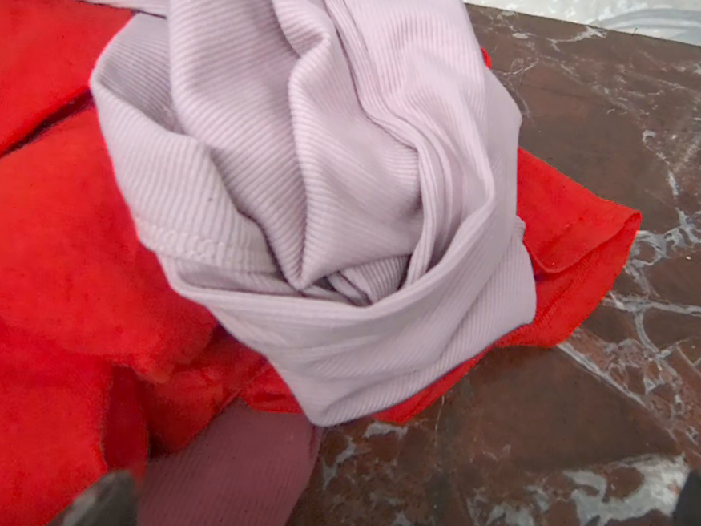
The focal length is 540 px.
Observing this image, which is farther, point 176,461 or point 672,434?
point 672,434

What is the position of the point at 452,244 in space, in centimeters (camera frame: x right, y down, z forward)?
(2.7, -0.5, 14.4)

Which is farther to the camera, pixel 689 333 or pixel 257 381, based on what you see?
pixel 689 333

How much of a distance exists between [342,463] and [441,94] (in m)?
0.115

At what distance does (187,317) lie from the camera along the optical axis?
127 mm

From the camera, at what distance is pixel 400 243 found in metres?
0.147

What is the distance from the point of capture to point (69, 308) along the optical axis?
0.389ft

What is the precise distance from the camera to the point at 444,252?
0.148 meters

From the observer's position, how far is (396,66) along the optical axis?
16.0 centimetres

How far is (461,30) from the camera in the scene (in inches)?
6.46

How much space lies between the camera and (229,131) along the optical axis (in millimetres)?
134

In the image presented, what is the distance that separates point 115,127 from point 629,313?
21.5cm

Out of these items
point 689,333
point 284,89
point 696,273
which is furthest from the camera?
point 696,273

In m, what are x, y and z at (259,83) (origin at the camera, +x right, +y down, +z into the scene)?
(-0.024, -0.045, 0.142)

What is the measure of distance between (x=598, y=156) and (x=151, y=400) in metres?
0.263

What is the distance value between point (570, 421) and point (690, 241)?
0.132 meters

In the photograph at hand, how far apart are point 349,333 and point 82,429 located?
56 millimetres

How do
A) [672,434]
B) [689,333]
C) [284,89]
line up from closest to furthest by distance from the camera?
1. [284,89]
2. [672,434]
3. [689,333]

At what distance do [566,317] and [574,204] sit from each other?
4.2 centimetres

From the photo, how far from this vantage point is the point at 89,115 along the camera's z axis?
15.2 cm

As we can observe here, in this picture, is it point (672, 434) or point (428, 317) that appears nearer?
point (428, 317)

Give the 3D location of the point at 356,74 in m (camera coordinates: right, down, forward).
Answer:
(0.002, -0.054, 0.160)

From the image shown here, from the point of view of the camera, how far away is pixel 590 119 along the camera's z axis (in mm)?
320
